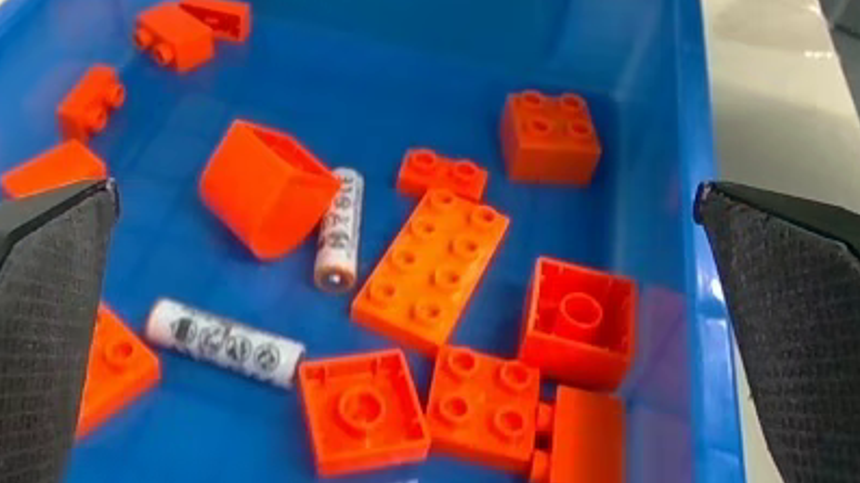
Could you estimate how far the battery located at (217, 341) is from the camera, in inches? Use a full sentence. The distance from the camera to the battery located at (217, 341) is 9.6 inches.
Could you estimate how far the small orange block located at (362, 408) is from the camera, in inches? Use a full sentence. The distance from the camera to the small orange block located at (362, 408) is 9.1 inches.
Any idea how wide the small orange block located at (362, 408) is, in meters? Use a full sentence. Width-wise, the small orange block located at (362, 408) comes in at 0.029 meters.
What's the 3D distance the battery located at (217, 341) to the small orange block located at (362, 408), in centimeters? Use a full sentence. The real-world distance between the battery located at (217, 341) and the small orange block located at (362, 408) is approximately 4.6 centimeters.
